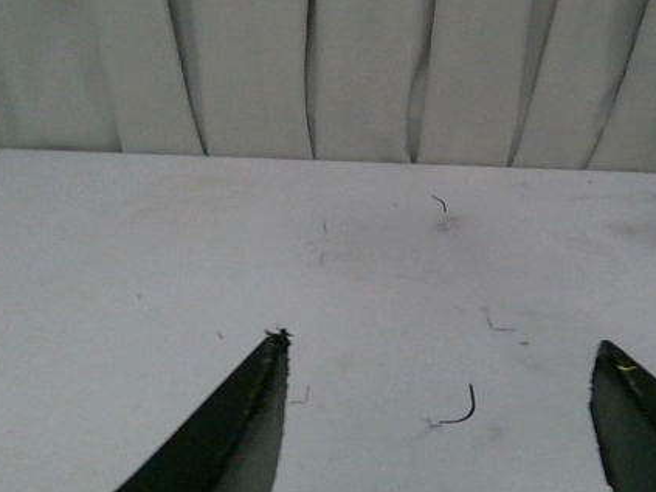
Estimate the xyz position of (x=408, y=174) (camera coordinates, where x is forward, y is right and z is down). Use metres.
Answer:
(0.681, 0.090, -0.080)

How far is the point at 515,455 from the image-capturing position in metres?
0.385

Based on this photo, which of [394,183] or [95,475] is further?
[394,183]

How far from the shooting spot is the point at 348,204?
632 millimetres

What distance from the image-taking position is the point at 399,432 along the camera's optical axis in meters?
0.401

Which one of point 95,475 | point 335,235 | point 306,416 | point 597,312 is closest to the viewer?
point 95,475

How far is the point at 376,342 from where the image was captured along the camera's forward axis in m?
0.470

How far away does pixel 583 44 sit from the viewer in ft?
1.910

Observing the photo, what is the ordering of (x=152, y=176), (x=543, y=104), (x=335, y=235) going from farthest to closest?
(x=152, y=176), (x=543, y=104), (x=335, y=235)

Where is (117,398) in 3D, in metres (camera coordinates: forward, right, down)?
(0.430, -0.140, 0.100)

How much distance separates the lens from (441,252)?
56.3cm

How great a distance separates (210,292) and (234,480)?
17.84 inches

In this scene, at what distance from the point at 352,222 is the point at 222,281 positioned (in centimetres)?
14.3

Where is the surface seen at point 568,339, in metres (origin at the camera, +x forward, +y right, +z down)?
(0.468, 0.185, 0.072)

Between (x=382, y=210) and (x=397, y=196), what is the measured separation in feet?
0.109

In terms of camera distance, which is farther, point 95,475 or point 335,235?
point 335,235

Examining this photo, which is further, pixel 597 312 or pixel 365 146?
pixel 365 146

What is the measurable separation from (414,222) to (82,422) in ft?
1.096

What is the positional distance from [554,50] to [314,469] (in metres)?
0.450

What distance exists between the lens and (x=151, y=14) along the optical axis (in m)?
0.593

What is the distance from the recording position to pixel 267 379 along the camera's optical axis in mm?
88

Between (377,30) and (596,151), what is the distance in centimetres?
28.5

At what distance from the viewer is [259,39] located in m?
0.607
